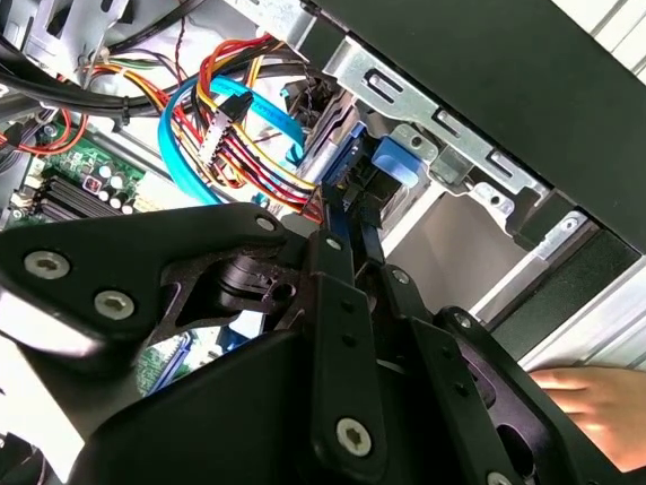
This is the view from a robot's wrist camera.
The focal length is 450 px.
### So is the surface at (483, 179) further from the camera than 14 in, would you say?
nope

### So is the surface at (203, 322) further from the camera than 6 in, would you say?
nope

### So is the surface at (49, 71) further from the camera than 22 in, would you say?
nope

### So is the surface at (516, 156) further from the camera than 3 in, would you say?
yep

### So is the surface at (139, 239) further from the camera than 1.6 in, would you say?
yep

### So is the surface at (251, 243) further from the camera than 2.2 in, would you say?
yep

